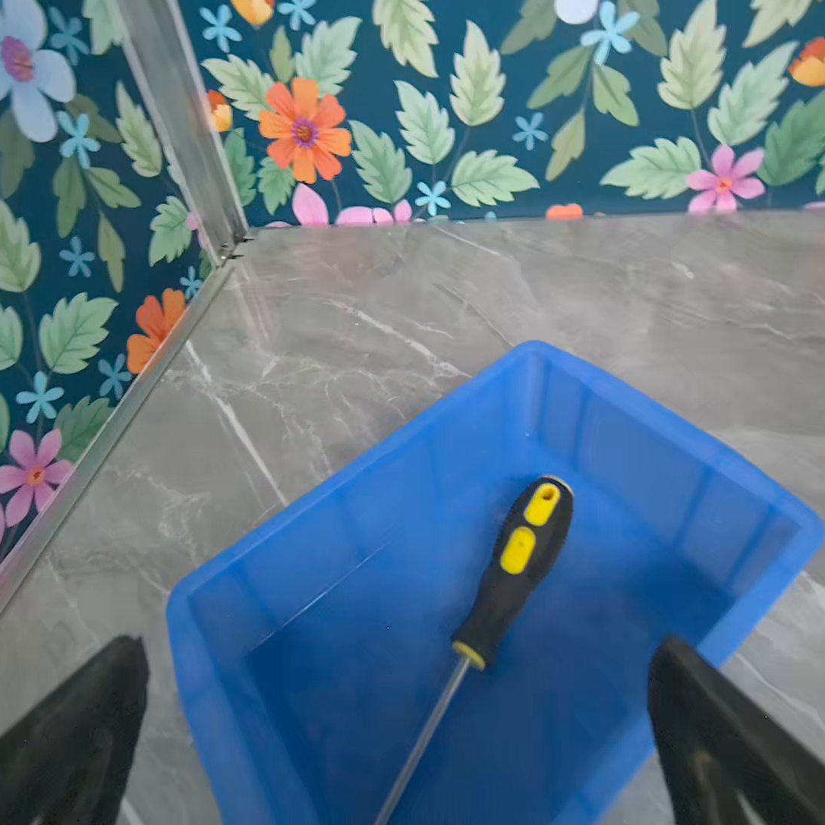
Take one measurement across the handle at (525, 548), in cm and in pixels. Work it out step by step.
Physical size ≈ 8.2 cm
Endpoints: (469, 661), (560, 480)
Size in the image = √((560 − 469)² + (661 − 480)²) = 203 px
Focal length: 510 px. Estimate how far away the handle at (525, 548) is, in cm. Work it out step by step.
Distance from the camera = focal length × physical size / size in the image = 510 × 8.2 / 203 = 20.6 cm
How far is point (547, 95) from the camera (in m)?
0.428
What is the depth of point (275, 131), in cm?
49.3
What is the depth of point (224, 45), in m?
0.451
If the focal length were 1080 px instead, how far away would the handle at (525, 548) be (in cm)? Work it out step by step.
Distance from the camera = focal length × physical size / size in the image = 1080 × 8.2 / 203 = 43.6 cm
